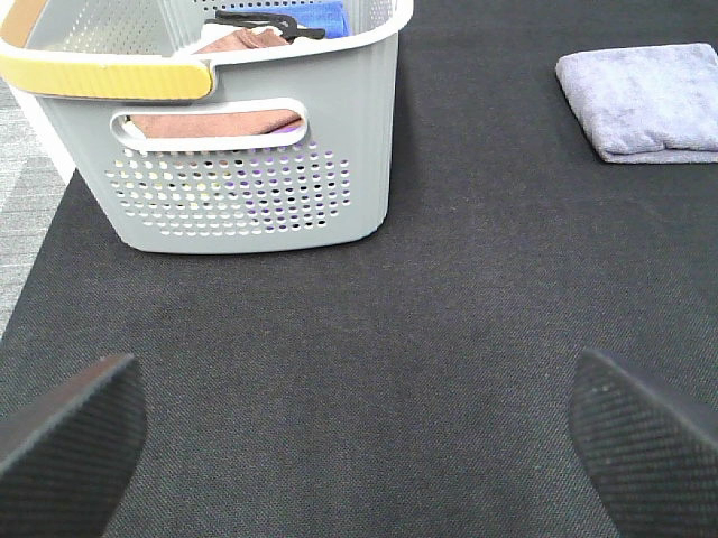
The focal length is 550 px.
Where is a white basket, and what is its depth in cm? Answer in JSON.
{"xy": [305, 187], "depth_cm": 38.9}
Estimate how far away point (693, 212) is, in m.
0.462
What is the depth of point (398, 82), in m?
0.595
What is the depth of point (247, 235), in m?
0.426
